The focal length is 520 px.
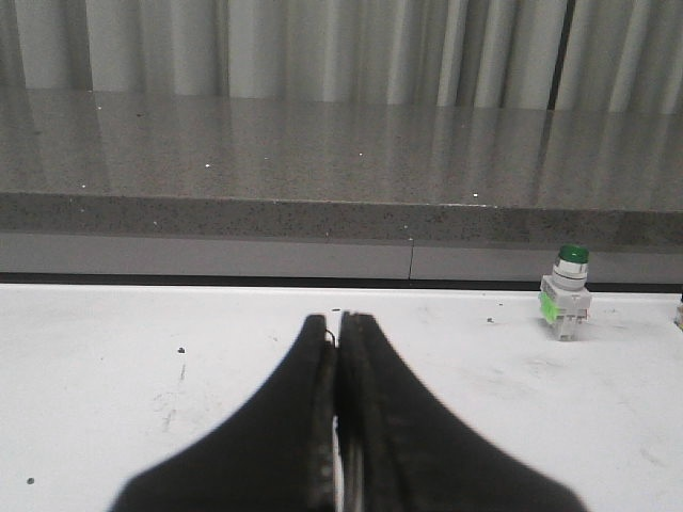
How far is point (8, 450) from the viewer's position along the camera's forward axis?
0.330 meters

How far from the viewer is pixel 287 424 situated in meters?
0.073

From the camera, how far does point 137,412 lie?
36.7 cm

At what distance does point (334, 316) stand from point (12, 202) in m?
0.322

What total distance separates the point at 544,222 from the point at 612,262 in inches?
3.97

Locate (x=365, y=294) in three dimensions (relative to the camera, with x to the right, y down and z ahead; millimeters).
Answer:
(24, 64, 535)

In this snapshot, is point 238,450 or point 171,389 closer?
point 238,450

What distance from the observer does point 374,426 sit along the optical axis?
75mm

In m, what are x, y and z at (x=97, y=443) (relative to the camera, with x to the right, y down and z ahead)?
(-0.157, 0.136, 0.339)

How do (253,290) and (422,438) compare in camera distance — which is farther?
(253,290)

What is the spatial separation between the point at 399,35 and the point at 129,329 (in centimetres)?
80.8

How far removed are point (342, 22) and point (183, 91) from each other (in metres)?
0.350

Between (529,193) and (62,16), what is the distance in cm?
95.0

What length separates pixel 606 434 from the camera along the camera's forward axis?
1.202 ft

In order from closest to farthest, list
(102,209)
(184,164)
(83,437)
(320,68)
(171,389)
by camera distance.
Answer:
(83,437), (171,389), (102,209), (184,164), (320,68)

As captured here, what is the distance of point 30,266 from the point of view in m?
0.528

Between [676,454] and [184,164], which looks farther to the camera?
[184,164]

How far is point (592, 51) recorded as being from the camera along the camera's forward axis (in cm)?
109.1

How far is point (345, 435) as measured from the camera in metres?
0.097

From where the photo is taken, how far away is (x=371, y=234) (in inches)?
20.52

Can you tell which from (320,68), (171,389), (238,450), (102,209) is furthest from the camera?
(320,68)

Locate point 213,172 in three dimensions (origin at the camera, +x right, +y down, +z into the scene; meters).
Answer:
(-0.143, -0.067, 0.582)

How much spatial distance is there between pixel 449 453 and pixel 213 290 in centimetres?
48.5
